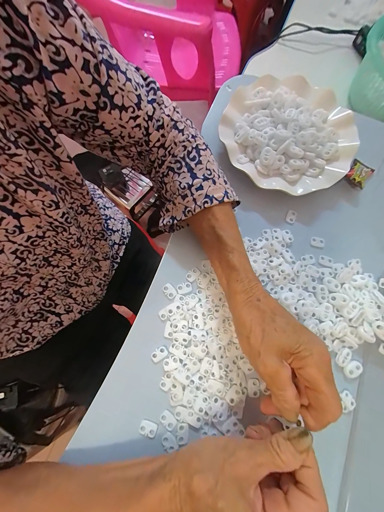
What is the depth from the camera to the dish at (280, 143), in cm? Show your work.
Edge pixels: (218, 135), (358, 135)
Actual size across the view: about 20.0 cm
Size in pixels = 358 - 218 = 140 px
Focal length: about 200 px
Distance = focal length * actual size / size in pixels = 200 * 20.0 / 140 = 28.6 cm
